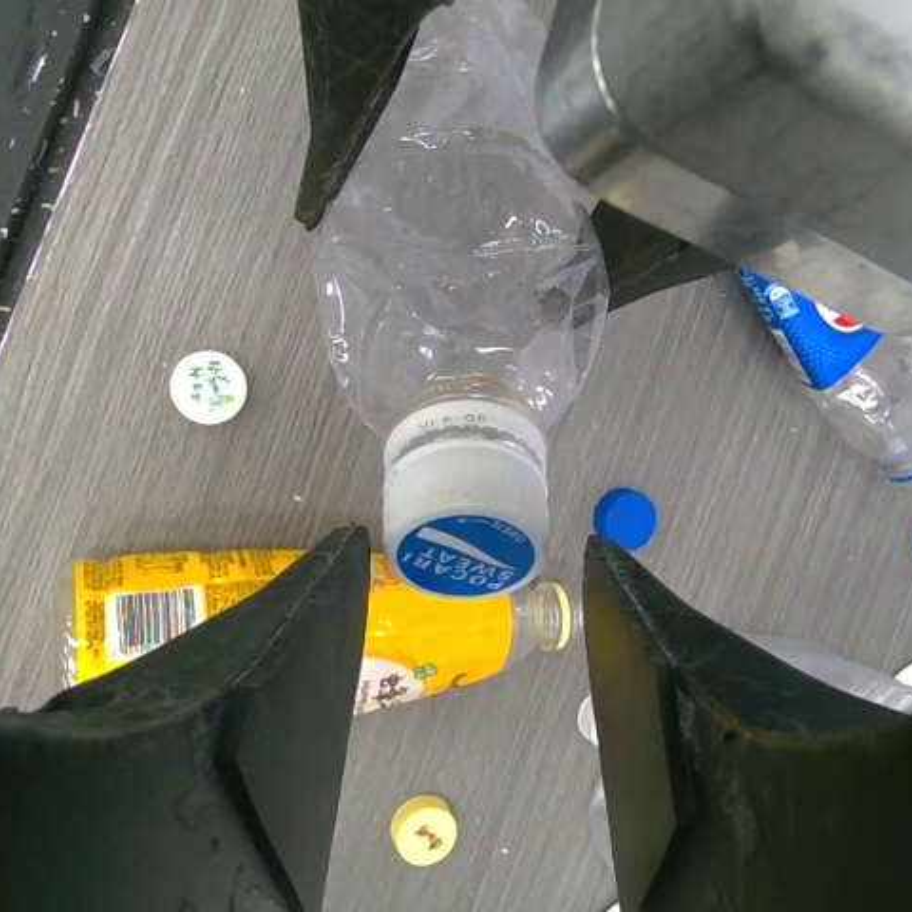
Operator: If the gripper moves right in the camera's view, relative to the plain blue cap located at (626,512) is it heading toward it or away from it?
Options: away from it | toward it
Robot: toward it
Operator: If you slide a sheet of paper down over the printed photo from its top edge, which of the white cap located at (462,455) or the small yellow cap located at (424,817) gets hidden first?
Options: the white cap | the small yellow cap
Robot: the white cap
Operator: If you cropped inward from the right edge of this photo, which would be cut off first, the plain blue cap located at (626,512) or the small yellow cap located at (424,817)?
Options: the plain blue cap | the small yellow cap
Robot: the plain blue cap
